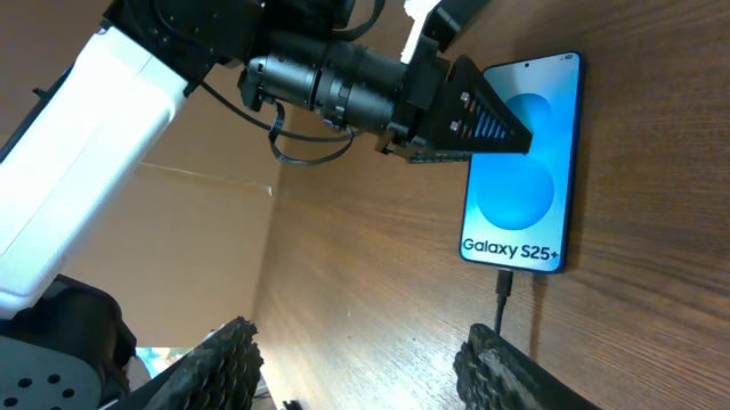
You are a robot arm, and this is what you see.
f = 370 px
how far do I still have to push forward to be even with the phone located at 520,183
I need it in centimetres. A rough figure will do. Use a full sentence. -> Looking down the gripper's axis, the fingertips are behind the phone located at 520,183 by 19 centimetres.
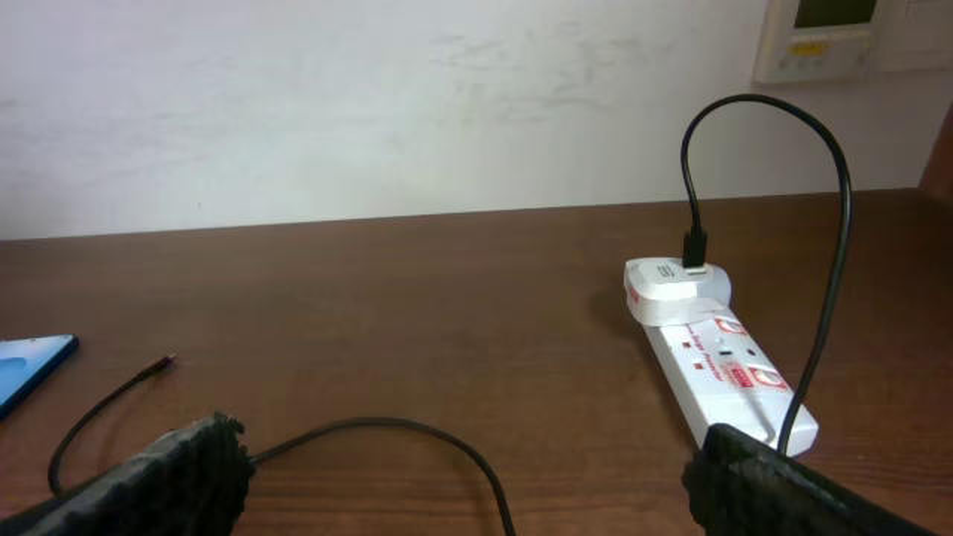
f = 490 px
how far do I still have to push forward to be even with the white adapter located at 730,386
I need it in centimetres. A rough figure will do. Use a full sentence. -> Looking down the gripper's axis, the fingertips are behind the white adapter located at 730,386 by 17 centimetres.
